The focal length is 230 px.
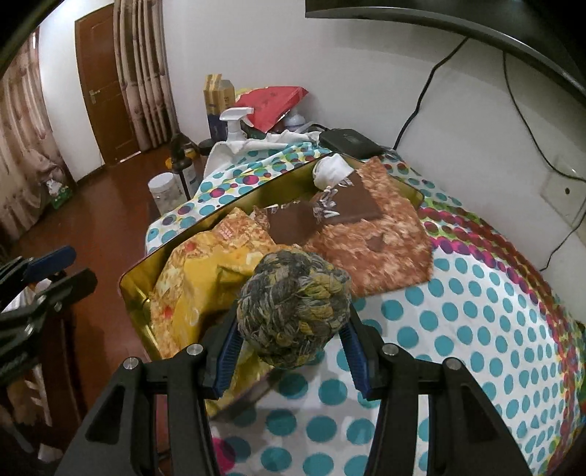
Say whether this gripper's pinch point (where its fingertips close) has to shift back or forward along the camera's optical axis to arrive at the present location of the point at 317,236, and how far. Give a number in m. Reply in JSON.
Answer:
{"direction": "forward", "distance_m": 0.034}

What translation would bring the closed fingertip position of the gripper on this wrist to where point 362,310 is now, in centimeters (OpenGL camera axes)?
(6.9, -2.6, -8.3)

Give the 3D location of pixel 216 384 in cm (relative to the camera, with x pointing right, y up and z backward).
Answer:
(-2.6, -4.7, -6.4)

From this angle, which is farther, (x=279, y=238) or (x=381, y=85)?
(x=381, y=85)

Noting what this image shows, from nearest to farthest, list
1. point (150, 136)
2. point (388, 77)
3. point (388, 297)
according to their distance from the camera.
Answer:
point (388, 297) → point (388, 77) → point (150, 136)

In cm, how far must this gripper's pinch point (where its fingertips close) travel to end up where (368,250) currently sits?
6.3

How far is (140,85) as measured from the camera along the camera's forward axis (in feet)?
4.907

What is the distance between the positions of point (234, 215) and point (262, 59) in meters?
0.699

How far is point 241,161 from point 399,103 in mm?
358

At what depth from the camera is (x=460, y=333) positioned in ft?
0.602

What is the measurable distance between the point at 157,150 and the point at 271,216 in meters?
2.635

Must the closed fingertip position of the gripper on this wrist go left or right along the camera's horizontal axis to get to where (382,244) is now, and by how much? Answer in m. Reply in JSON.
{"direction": "right", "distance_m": 0.061}

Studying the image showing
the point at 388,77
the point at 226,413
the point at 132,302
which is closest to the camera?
the point at 226,413

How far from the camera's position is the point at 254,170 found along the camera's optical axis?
1.251ft

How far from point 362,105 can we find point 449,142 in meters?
0.216

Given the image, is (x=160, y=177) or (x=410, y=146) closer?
(x=410, y=146)

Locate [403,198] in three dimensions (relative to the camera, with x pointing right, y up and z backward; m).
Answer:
(0.088, 0.039, -0.160)

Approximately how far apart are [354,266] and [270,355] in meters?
0.082

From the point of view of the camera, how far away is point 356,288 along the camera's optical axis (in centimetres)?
13.8

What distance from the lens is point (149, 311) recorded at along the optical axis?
19.2 centimetres

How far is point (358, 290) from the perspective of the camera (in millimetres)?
138

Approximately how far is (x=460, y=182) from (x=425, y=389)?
0.417 metres

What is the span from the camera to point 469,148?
280 millimetres

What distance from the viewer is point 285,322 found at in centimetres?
8.4

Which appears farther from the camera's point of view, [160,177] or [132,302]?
[160,177]

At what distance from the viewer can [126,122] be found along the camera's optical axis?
173.0cm

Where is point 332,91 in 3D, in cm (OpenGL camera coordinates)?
(10.0, 39.4, -46.0)
